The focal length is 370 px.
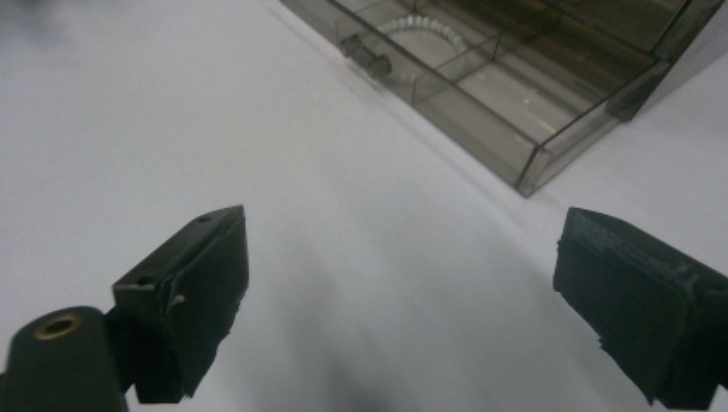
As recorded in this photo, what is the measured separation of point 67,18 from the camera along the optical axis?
0.860 ft

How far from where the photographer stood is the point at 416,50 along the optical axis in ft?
0.78

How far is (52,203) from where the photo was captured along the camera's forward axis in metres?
0.17

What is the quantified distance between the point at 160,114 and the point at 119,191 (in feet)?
0.18

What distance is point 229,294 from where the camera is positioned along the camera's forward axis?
0.08m

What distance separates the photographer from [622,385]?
0.13 m

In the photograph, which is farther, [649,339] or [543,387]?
[543,387]

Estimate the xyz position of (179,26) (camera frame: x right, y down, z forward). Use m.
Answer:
(-0.127, -0.124, 0.256)

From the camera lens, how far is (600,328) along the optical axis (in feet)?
0.26

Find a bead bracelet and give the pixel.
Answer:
[428, 31]

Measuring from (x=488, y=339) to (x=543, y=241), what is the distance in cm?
5.2

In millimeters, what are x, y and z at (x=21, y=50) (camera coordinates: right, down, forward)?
(-221, -100, 240)

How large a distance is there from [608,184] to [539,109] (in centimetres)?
5.7

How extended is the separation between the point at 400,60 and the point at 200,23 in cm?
15.7

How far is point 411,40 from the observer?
245mm

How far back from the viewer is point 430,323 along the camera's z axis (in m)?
0.14

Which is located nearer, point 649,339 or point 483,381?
point 649,339
